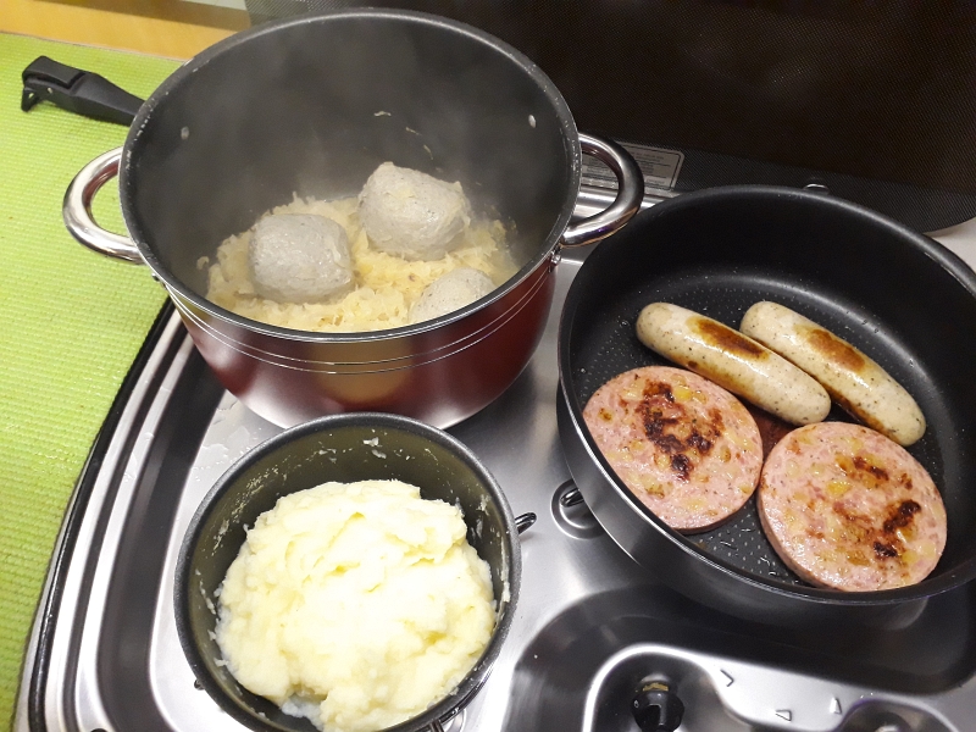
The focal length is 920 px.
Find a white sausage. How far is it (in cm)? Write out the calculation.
Location: (732, 361)
Endpoints: (642, 312), (827, 410)
Apparent span = sqrt((827 - 642)^2 + (410 - 312)^2) = 209 px
Real span: about 12.0 cm
Depth = focal length * real span / apparent span = 920 * 12.0 / 209 = 52.8 cm
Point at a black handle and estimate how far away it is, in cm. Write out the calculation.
Location: (77, 92)
Endpoints: (22, 76), (138, 110)
Apparent span = sqrt((138 - 22)^2 + (110 - 76)^2) = 121 px
Real span: about 8.3 cm
Depth = focal length * real span / apparent span = 920 * 8.3 / 121 = 63.1 cm
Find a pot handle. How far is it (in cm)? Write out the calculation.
Location: (619, 204)
Endpoints: (595, 240), (621, 148)
Apparent span = sqrt((621 - 595)^2 + (240 - 148)^2) = 96 px
Real span: about 4.7 cm
Depth = focal length * real span / apparent span = 920 * 4.7 / 96 = 45.0 cm
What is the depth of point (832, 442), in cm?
51.4
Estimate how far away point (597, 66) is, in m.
0.53
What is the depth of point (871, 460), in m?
0.51
